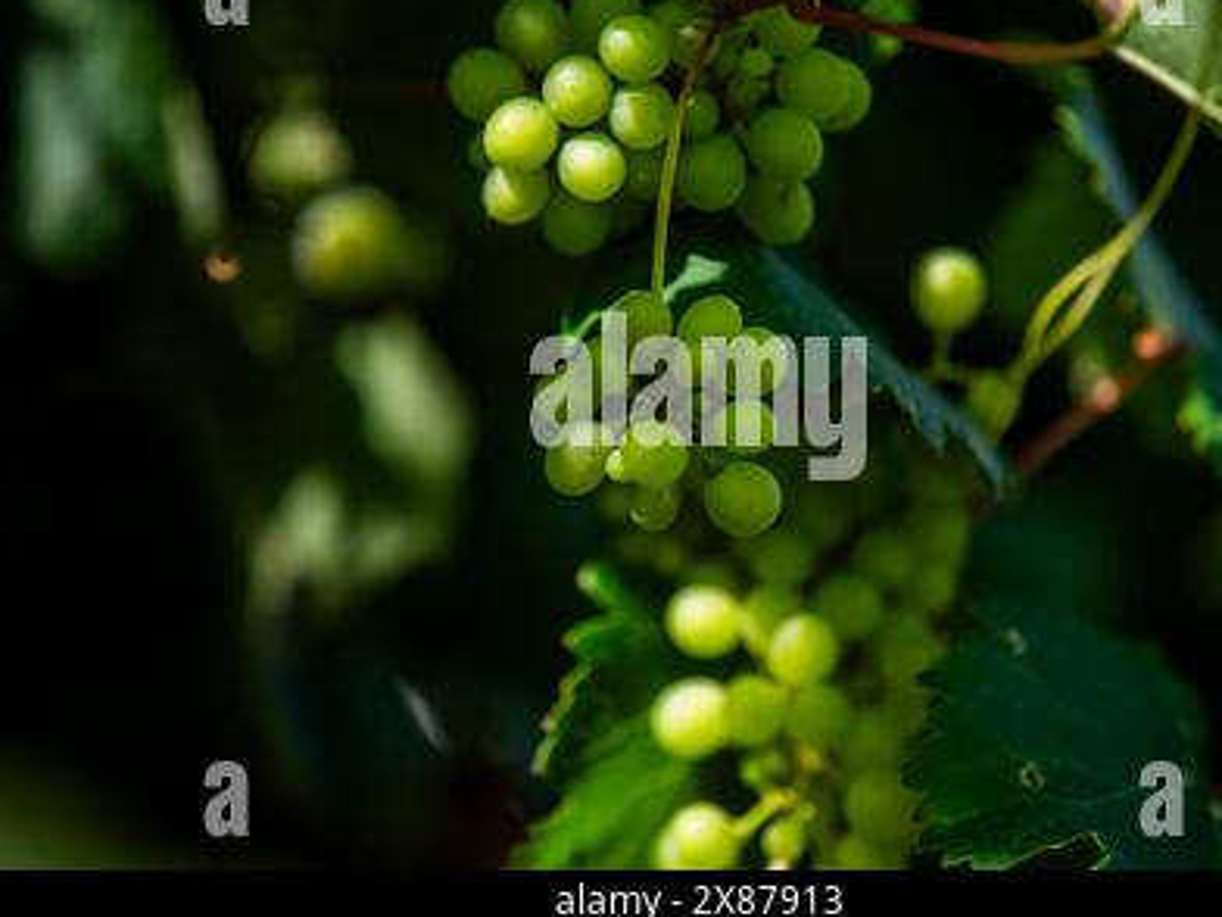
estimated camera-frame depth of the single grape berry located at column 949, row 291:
19.6 inches
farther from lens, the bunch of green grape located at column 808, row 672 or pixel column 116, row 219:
pixel column 116, row 219
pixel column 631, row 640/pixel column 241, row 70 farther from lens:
pixel column 241, row 70
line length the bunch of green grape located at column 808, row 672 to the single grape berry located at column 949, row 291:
2.7 inches
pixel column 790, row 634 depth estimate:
18.4 inches
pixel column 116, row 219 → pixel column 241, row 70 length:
1.4 inches
